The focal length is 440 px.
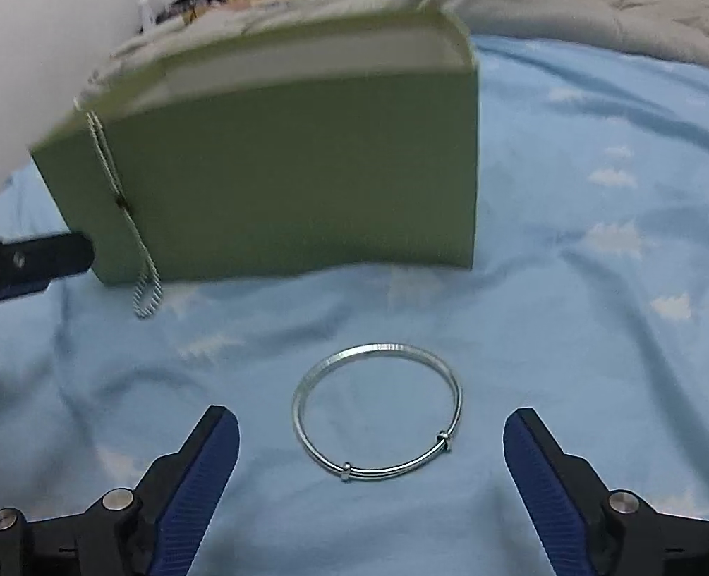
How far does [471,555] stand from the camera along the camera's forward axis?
0.364ft

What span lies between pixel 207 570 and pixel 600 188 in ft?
0.977

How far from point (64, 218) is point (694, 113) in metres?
0.589

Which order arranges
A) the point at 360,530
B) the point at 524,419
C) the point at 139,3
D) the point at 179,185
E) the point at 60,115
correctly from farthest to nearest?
the point at 139,3 > the point at 60,115 > the point at 179,185 > the point at 360,530 > the point at 524,419

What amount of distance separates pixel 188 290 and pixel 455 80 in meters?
0.173

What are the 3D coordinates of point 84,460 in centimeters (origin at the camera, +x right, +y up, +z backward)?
(-12.1, -7.6, -15.5)

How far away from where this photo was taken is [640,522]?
0.059 m

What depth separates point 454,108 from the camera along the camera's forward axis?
15.7cm

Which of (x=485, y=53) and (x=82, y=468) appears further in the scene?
(x=485, y=53)

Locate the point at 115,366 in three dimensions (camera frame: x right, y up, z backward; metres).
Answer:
(-0.122, -0.039, -0.195)

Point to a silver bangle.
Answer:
[379, 412]

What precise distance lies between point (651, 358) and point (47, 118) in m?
1.498

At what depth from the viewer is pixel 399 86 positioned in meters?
0.156

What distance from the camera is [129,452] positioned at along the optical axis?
6.16 inches

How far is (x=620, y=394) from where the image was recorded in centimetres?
14.5

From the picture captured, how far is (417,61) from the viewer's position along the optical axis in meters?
0.296

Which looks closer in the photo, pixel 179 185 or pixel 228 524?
pixel 228 524

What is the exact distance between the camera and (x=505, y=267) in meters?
0.210
